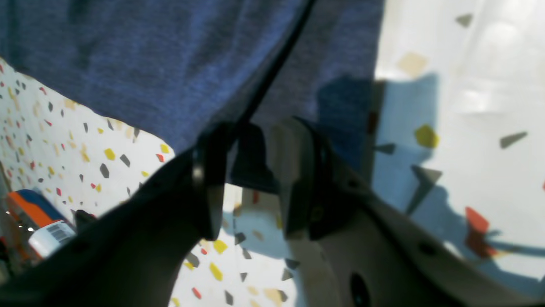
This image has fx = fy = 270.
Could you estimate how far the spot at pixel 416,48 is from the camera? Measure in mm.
Approximately 98 millimeters.
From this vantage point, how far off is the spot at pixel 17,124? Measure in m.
Depth: 0.316 meters.
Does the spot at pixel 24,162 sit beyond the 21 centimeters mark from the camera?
Yes.
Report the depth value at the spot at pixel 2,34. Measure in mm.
I'd say 266 millimeters.
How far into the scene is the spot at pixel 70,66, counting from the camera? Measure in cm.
Roughly 21.2 centimeters.
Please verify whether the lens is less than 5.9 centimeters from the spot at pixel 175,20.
No.
